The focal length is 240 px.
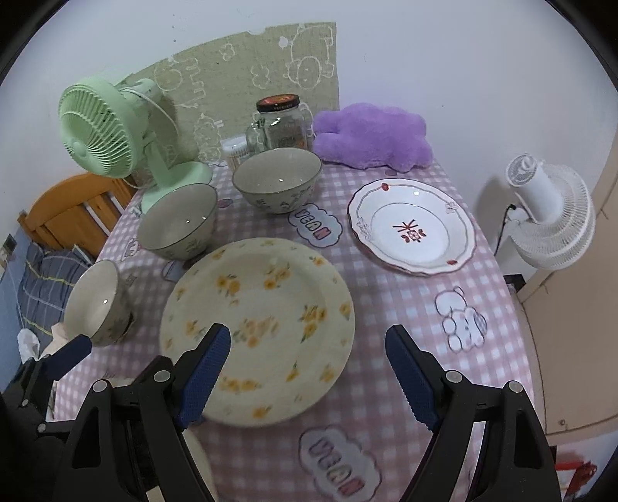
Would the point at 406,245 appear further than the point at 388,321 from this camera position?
Yes

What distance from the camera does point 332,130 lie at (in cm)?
39.5

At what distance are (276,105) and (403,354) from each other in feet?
1.210

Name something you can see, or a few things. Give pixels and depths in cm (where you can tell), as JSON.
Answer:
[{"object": "pink checked tablecloth", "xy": [390, 305], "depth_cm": 25.3}, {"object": "glass jar", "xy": [282, 124]}]

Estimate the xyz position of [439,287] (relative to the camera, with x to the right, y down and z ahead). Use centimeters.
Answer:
(16.1, 2.8, 25.8)

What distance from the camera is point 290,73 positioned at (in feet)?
1.129

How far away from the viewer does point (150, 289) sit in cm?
29.7

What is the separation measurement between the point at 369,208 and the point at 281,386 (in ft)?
0.828

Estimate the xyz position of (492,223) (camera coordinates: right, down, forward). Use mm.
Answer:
(642, -144, 633)

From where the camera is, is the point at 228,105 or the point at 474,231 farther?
the point at 228,105

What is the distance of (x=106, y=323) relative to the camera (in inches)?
7.50

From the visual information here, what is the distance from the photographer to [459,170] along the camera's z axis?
49.4 cm

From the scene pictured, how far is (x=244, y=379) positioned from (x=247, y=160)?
1.004 ft

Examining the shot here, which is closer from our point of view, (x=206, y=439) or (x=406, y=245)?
(x=206, y=439)

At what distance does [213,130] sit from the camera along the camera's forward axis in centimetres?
43.6

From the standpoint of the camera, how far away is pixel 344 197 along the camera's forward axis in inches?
14.41

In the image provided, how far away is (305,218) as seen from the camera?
1.138ft

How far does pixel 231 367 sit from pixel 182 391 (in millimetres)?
175
